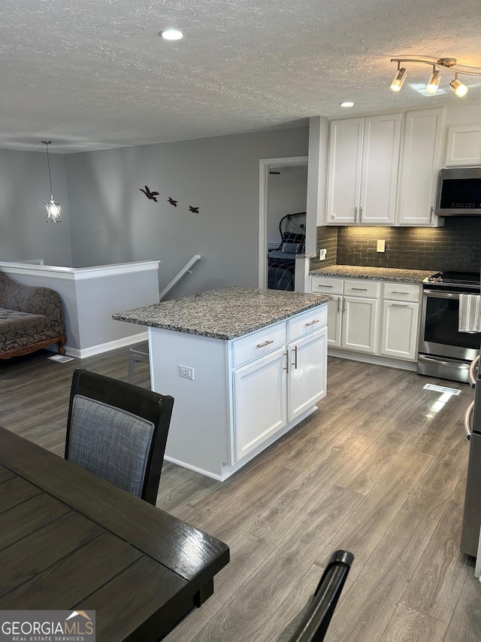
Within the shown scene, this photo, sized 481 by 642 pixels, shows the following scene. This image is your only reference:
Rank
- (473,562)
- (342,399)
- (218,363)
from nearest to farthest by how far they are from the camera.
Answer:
(473,562), (218,363), (342,399)

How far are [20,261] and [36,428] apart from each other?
4.54 m

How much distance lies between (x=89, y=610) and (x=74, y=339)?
4.49 metres

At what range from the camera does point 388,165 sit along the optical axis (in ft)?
14.8

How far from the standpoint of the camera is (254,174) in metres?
5.73

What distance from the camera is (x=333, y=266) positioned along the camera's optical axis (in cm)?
528

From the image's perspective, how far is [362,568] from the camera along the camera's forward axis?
206 centimetres

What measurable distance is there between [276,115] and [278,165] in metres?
0.95

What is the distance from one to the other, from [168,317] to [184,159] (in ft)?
13.5

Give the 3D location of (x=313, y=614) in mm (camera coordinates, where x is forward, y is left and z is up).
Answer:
(646, -100, -401)

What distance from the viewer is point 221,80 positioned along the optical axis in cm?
331

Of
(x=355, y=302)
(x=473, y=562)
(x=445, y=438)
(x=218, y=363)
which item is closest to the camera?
(x=473, y=562)

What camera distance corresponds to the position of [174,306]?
3.11m

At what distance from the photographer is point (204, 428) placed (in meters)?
2.74

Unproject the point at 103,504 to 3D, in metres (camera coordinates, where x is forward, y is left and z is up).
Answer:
(1.20, 0.35, -0.47)

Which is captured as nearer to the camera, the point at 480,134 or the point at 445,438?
the point at 445,438

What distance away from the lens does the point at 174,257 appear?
264 inches

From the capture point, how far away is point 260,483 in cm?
271

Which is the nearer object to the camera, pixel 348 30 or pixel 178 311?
pixel 348 30

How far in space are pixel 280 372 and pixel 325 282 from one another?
2.07m

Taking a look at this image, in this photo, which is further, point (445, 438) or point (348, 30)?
point (445, 438)

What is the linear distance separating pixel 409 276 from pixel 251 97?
7.05 ft

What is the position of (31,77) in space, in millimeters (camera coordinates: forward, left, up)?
(3184, 1407, 1643)
